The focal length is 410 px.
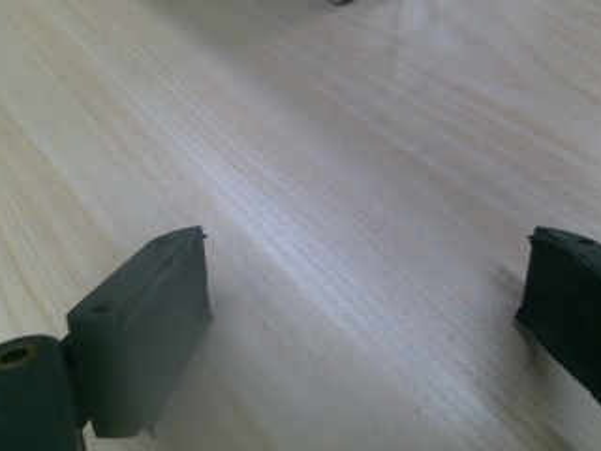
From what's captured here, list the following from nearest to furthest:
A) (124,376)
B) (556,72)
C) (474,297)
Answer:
(124,376)
(474,297)
(556,72)

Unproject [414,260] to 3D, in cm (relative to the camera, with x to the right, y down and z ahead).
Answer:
(3.1, 1.0, 11.0)

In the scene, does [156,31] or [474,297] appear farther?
[156,31]

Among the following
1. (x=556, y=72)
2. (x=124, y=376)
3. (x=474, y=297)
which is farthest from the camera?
(x=556, y=72)

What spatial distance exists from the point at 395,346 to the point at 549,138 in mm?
85

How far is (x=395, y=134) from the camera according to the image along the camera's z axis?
13.0cm

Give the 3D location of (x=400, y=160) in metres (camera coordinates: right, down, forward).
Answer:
(0.031, -0.020, 0.125)

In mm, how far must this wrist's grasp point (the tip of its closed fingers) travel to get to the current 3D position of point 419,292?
19

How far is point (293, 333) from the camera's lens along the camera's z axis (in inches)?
4.10

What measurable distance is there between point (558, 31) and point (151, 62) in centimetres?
15.5

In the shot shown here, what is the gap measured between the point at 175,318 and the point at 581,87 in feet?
0.490

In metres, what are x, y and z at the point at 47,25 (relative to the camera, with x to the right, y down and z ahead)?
(-0.100, -0.080, 0.169)

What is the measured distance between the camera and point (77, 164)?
135mm

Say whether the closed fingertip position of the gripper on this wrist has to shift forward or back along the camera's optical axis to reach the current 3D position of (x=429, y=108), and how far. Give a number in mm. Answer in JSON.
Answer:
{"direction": "forward", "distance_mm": 23}

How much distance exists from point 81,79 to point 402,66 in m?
0.116

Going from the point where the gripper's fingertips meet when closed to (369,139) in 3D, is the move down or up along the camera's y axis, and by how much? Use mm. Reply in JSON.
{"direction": "up", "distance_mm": 34}

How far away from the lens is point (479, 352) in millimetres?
97

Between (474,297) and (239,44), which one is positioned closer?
(474,297)

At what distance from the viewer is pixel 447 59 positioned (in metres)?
0.146

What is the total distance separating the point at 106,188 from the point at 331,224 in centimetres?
7.1

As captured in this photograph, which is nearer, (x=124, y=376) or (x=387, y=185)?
(x=124, y=376)

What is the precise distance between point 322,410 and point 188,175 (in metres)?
0.079

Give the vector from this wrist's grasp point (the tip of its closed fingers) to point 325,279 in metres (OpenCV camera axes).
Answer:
(-0.010, 0.008, -0.002)

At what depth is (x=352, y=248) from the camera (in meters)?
0.113

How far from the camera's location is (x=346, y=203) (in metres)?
0.120

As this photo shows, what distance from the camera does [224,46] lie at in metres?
0.157

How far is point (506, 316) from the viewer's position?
0.309 feet
